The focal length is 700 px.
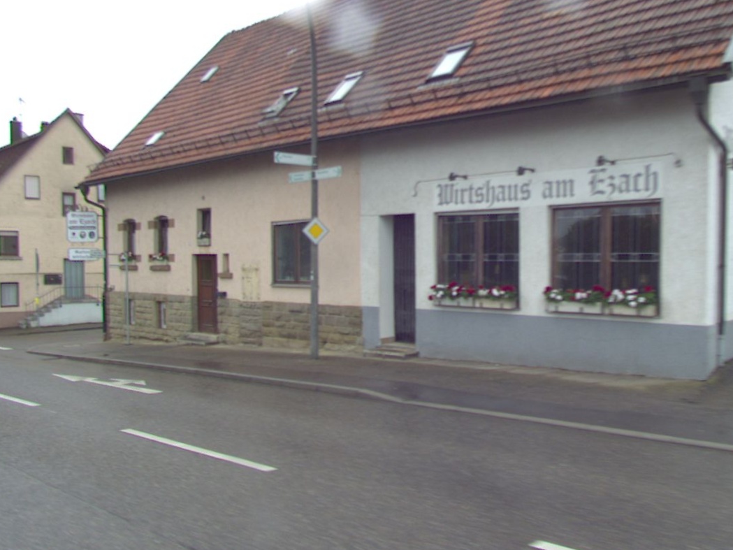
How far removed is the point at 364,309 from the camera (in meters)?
15.1

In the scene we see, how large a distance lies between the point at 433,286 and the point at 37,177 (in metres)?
30.0

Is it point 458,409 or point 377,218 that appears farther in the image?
point 377,218

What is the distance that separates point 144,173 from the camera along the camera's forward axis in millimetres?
21056

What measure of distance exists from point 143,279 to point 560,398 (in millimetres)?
16385

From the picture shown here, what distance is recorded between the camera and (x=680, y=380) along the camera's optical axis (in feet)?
32.6

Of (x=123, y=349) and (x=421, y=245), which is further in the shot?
(x=123, y=349)

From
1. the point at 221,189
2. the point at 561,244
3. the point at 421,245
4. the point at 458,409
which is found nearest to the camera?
the point at 561,244

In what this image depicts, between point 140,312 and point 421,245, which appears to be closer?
point 421,245

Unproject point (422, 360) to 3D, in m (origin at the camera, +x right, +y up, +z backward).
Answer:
(1.12, -1.65, -13.69)

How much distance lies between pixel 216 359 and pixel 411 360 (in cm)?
500

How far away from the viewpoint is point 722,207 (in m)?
9.97

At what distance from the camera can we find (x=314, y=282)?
54.4 ft

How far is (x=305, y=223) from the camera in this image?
54.6 feet

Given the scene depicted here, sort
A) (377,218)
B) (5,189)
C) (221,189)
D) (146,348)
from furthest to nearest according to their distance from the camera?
(5,189) > (146,348) > (221,189) > (377,218)

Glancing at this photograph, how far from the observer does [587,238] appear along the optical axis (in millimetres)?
11365

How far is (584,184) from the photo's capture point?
1116 centimetres

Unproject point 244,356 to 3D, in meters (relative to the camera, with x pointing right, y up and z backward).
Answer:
(-2.83, -1.88, -16.68)

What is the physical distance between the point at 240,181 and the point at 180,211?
3.14 metres

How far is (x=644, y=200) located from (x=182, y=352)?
505 inches

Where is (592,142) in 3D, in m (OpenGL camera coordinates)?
(3.68, 2.10, -11.09)

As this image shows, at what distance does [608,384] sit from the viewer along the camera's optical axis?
33.3 feet

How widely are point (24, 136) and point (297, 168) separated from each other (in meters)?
32.8
